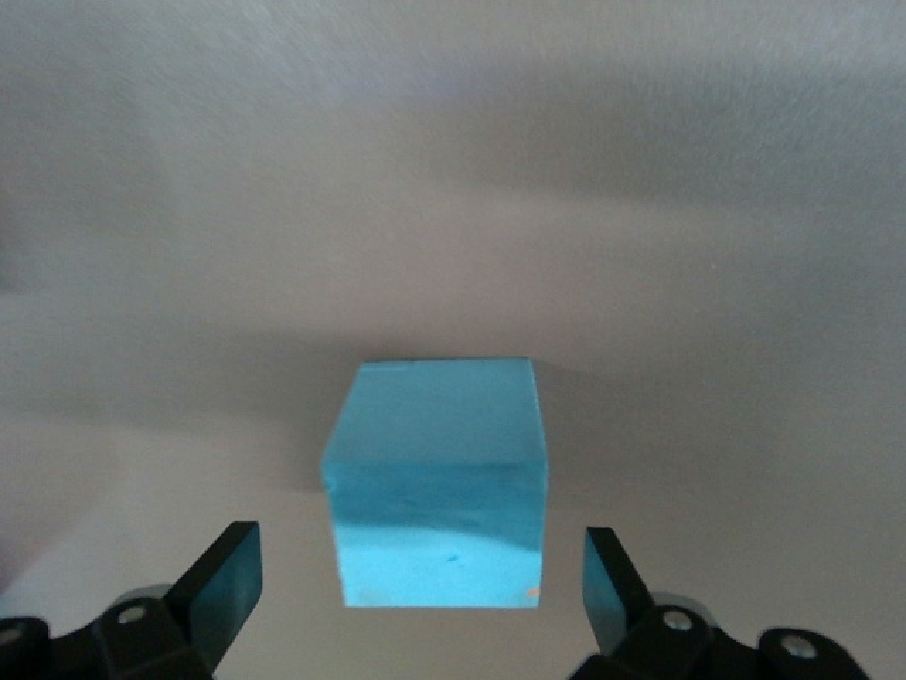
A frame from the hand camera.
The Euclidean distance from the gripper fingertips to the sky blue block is 0.027 m.
